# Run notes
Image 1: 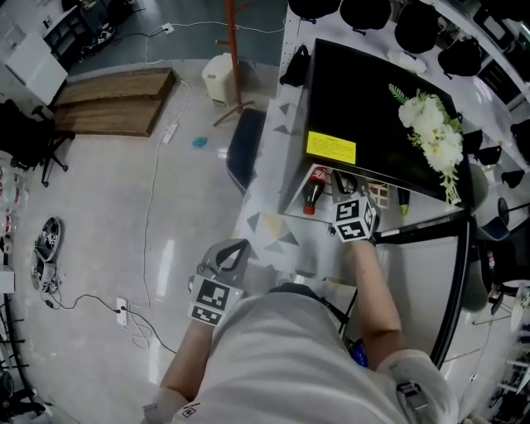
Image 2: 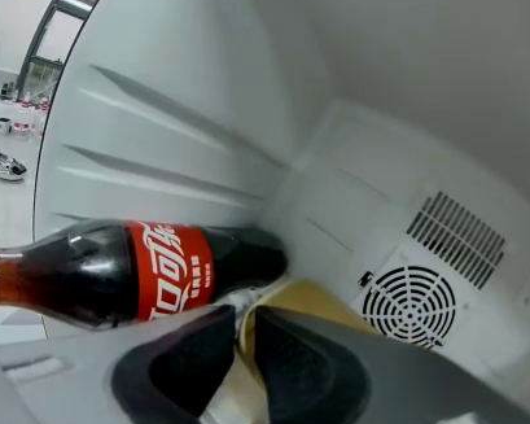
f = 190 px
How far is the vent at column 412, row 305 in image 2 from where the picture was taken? As far as I can tell, the vent at column 412, row 305 in image 2 is 137mm from the camera.
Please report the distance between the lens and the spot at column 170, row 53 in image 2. The spot at column 170, row 53 in image 2 lies at roughly 76mm from the camera.
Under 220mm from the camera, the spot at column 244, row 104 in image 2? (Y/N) Y.
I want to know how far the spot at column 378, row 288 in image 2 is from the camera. The picture puts the spot at column 378, row 288 in image 2 at a depth of 156mm.
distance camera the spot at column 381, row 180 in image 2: The camera is separated from the spot at column 381, row 180 in image 2 by 168mm.
